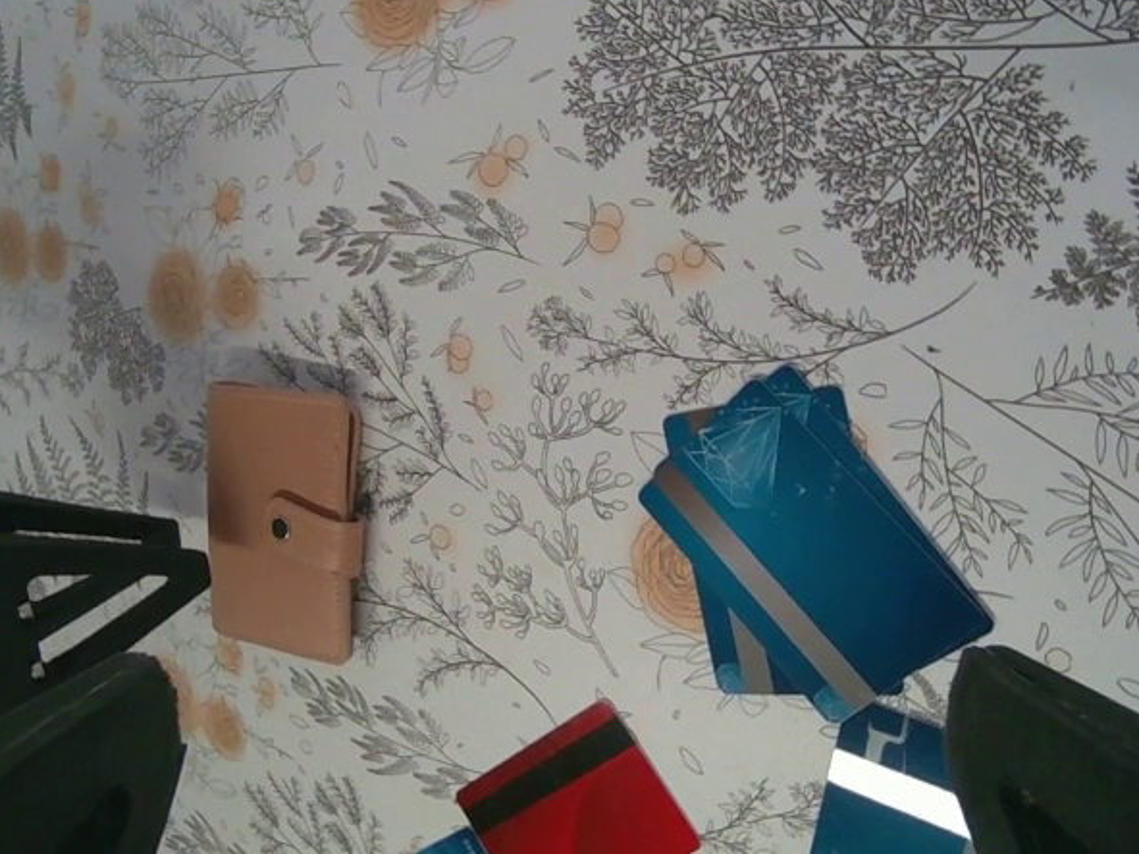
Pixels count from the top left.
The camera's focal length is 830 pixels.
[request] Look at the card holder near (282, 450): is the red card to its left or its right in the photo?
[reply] right
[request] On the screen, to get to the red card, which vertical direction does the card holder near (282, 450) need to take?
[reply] down
